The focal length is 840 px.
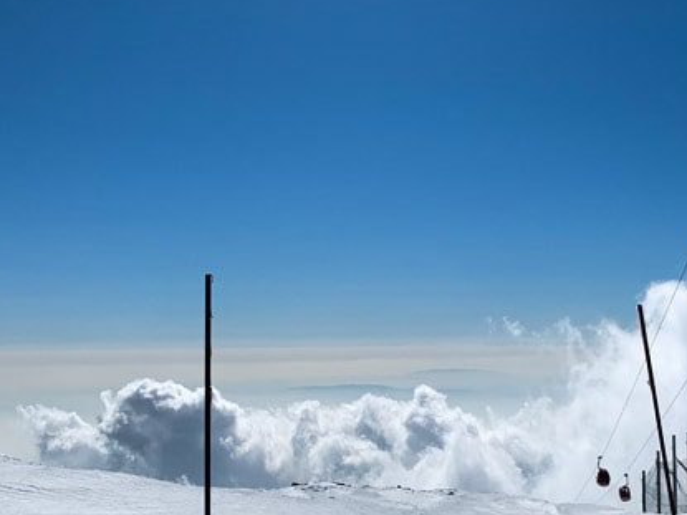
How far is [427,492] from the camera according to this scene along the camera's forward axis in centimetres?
4136

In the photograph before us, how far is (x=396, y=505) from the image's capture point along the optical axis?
3595cm

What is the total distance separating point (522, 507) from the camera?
137 ft

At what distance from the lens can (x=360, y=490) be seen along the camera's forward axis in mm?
39329

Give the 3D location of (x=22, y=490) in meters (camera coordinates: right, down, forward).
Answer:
(-10.43, 7.68, 28.65)

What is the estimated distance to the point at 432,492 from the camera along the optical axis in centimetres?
4161

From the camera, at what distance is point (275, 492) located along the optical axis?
37174mm

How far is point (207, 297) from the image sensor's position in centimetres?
2147

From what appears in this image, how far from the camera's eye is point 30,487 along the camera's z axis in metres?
29.3

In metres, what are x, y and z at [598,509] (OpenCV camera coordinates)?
(14.16, 14.01, 44.92)

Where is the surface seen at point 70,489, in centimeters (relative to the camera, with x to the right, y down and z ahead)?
(-942, 810, 3025)

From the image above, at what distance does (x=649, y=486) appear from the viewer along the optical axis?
160 feet
